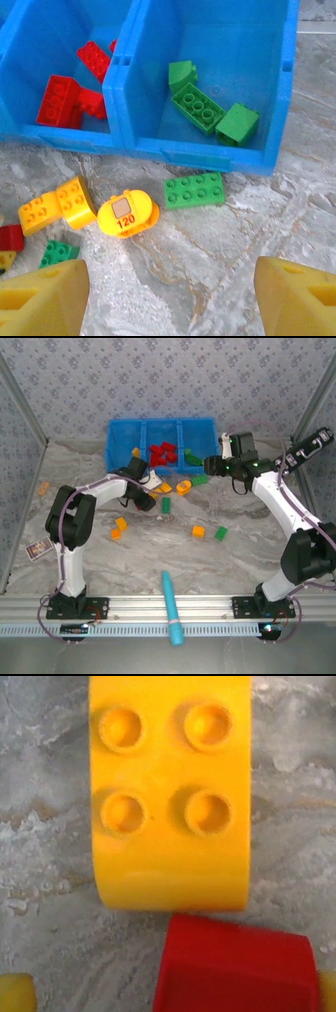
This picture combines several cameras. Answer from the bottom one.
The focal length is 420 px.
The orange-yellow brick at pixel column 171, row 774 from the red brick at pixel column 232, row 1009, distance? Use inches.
2 in
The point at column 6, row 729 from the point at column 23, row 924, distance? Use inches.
2 in
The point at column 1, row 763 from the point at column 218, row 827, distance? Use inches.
2 in
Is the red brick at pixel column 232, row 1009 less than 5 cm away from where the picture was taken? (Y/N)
N
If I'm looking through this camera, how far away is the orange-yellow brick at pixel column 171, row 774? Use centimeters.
8 cm
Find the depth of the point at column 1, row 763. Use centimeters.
10 cm
